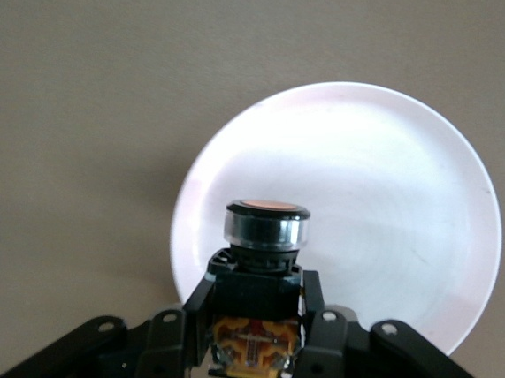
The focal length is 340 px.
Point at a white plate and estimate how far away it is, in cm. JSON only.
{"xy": [395, 188], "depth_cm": 20.0}
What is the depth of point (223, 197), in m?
0.199
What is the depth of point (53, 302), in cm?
21.5
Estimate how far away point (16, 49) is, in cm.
19.7
